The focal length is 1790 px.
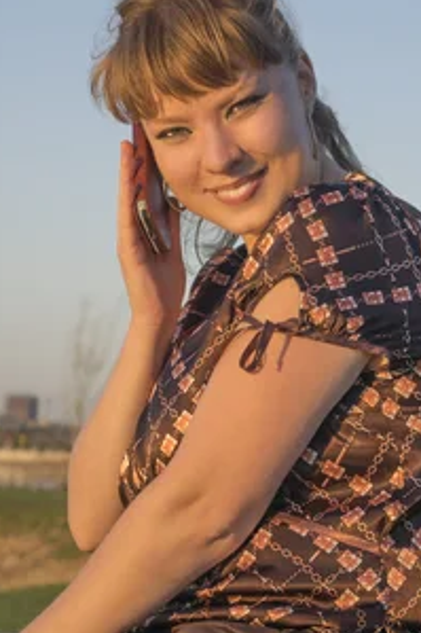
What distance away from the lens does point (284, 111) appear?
256 cm

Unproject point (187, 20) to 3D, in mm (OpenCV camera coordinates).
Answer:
(-32, -410, 2490)

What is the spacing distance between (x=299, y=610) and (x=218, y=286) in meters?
0.72

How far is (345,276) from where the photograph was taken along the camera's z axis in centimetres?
233

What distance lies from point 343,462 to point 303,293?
0.76 feet

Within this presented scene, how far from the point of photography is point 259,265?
95.3 inches

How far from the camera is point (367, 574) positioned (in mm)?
2316

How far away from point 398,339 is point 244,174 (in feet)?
1.29

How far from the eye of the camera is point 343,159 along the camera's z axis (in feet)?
9.04

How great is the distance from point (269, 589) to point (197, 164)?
25.2 inches

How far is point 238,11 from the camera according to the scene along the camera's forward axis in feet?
8.15

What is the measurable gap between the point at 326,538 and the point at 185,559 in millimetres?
194

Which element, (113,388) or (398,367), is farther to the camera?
(113,388)

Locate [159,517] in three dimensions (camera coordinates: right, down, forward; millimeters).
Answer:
(-65, 255, 2271)

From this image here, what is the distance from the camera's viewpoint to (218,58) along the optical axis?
2493mm

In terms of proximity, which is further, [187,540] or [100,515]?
[100,515]

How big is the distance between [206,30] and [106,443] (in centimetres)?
70

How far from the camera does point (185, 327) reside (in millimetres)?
2887

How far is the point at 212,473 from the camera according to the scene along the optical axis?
2.25 meters

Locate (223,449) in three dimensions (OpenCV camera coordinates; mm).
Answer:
(16, 168, 2253)

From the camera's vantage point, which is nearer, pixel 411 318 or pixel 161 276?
pixel 411 318
